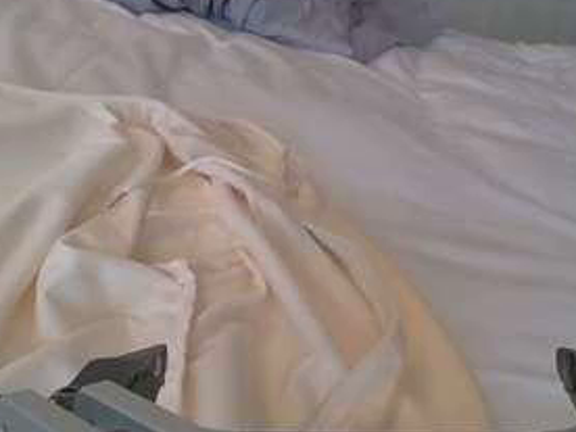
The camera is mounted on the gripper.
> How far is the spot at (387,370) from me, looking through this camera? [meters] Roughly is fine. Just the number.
0.42
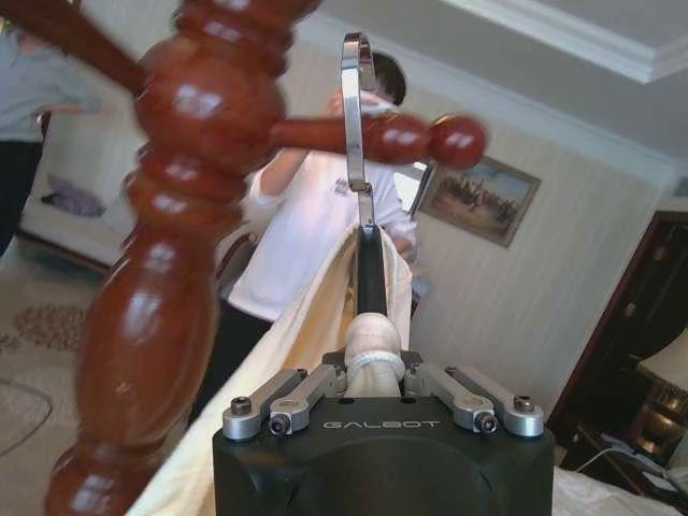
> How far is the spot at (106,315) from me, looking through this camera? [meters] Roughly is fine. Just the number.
0.25
